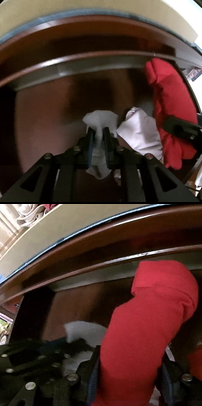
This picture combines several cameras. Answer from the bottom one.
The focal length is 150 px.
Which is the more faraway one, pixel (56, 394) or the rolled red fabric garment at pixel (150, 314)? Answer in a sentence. Looking at pixel (56, 394) and the rolled red fabric garment at pixel (150, 314), the one further back is the rolled red fabric garment at pixel (150, 314).
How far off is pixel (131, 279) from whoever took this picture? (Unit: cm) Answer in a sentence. From the lens, pixel (131, 279) is about 26.3 centimeters away.
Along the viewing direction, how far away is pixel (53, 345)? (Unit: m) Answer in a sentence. Pixel (53, 345) has a depth from the camera of 0.180 meters.
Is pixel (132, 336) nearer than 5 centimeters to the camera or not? No.
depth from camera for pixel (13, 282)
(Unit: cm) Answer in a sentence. Relative to the camera, pixel (13, 282) sits at a depth of 21.7 centimeters.
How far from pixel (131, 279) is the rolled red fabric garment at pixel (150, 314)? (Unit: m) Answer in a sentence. A string stretched from the rolled red fabric garment at pixel (150, 314) to pixel (131, 279) would measure 0.178 meters.
